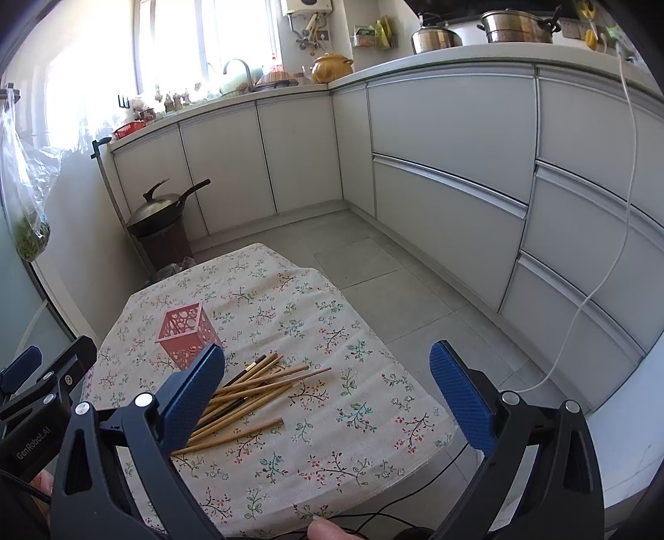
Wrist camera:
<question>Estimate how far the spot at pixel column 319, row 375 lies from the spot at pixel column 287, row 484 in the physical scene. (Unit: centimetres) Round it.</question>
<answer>Best guess: 17cm.</answer>
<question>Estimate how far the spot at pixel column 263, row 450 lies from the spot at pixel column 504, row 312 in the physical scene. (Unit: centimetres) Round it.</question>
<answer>Best guess: 67cm.</answer>
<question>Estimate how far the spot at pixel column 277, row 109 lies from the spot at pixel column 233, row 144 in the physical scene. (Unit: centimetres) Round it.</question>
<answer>Best guess: 29cm.</answer>
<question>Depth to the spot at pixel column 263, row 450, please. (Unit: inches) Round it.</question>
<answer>Looks like 10in.</answer>
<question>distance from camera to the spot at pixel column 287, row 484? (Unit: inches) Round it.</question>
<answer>The camera is 9in from the spot at pixel column 287, row 484.</answer>
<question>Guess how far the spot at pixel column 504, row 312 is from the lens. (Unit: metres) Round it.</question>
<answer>Maybe 0.59m.</answer>
